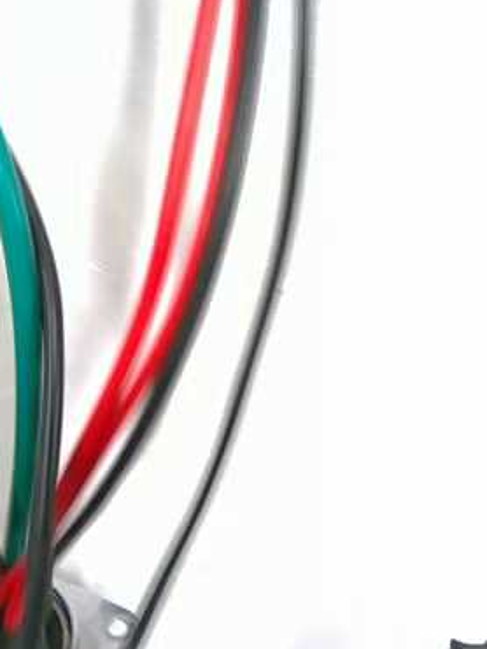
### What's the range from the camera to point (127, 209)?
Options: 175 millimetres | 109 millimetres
109 millimetres

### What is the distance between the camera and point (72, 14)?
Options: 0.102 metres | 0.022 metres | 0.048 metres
0.102 metres

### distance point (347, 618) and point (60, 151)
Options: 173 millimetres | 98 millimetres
98 millimetres

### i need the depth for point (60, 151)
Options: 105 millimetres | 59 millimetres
105 millimetres

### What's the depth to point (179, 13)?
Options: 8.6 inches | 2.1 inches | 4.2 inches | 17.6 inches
4.2 inches

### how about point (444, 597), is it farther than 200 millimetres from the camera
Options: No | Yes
No

